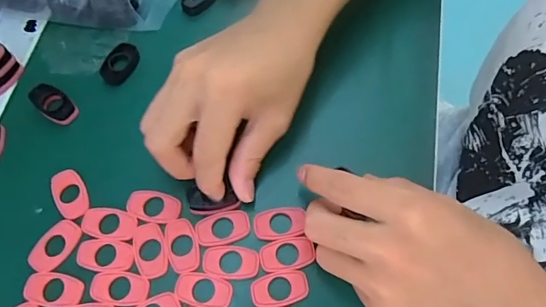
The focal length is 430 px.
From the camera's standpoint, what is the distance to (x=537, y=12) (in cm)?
27.2

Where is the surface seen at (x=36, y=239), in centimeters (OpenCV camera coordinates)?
(-14.1, 5.2, 26.4)

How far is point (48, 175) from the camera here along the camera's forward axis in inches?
11.09

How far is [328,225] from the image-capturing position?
218 millimetres

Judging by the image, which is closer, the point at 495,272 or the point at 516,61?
the point at 495,272

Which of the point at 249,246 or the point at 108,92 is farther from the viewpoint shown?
the point at 108,92

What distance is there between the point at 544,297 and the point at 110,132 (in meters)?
0.271

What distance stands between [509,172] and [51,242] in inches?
12.40

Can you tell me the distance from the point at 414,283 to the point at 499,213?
168 millimetres

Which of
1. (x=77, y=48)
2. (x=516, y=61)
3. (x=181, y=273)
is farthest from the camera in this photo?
(x=77, y=48)

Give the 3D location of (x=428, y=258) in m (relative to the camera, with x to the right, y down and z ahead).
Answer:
(0.072, 0.049, 0.198)

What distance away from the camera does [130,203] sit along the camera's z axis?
0.883 feet

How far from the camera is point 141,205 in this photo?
269 mm

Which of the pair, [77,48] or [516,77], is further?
[77,48]

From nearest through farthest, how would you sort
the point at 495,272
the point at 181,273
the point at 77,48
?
the point at 495,272
the point at 181,273
the point at 77,48

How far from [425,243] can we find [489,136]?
164 mm

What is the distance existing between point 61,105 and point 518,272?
28.8 cm

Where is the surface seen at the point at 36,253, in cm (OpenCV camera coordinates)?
(-13.8, 5.8, 25.8)

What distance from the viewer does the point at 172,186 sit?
0.275 m

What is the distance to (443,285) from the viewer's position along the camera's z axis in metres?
0.199

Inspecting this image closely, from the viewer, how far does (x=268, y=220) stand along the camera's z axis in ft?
0.858

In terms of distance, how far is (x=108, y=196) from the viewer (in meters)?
0.274

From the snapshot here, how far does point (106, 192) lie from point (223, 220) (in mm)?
77
